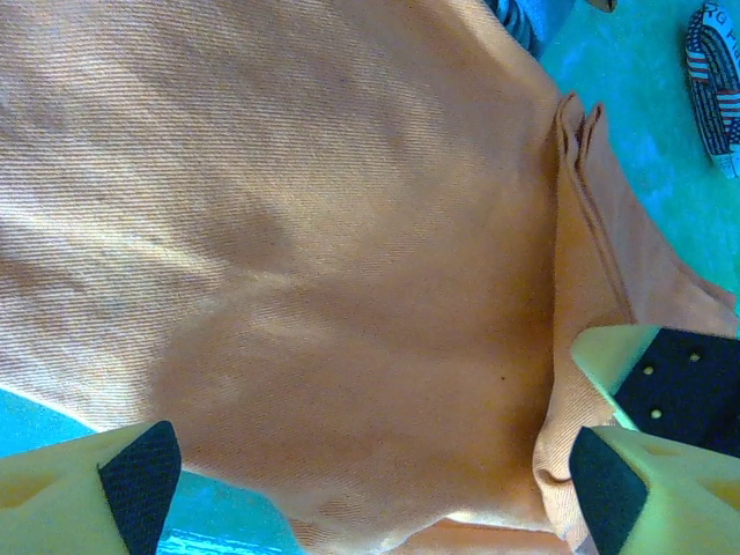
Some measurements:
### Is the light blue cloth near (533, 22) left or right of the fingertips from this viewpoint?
Right.

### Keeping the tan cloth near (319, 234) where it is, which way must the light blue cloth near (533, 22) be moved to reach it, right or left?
Left.

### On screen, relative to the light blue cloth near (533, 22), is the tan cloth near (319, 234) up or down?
Down.

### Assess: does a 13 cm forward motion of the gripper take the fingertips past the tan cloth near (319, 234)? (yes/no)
Yes.

